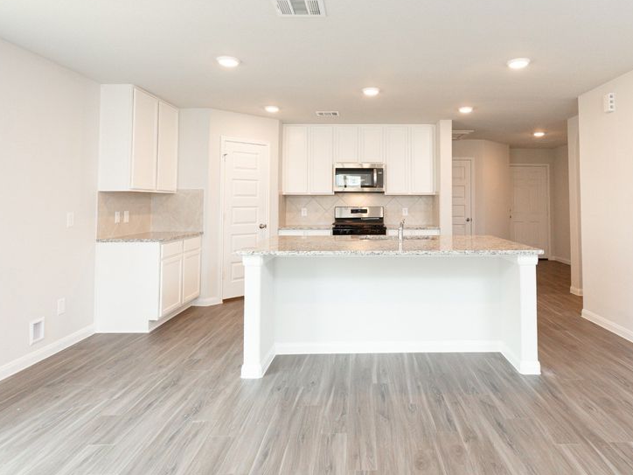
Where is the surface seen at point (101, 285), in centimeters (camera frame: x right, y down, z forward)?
(-210, 48, 423)

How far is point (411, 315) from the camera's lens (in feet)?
10.6

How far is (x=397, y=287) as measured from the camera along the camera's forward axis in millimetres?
3213

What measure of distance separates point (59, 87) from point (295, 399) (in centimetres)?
338

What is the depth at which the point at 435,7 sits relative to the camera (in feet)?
7.72

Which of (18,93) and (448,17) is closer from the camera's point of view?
(448,17)

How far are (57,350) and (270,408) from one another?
231 cm

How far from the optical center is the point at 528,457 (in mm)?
1751

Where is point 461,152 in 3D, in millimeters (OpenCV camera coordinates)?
(2733, -1597, 6973)

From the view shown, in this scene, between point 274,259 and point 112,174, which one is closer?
point 274,259

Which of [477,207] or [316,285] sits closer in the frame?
[316,285]

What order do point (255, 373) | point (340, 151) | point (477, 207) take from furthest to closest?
1. point (477, 207)
2. point (340, 151)
3. point (255, 373)

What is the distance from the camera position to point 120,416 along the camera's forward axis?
2.46 metres

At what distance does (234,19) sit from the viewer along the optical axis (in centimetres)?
270

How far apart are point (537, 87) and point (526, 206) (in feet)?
15.9

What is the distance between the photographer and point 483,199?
271 inches

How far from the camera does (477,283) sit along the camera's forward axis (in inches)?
123

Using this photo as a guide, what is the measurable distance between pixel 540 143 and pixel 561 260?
2.52 m

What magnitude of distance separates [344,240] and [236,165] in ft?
8.29

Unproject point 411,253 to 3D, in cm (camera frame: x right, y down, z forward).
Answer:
(66, 11, 259)

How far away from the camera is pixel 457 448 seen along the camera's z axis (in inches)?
73.6

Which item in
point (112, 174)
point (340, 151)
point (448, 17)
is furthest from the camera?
point (340, 151)

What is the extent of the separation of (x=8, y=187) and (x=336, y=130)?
12.4ft
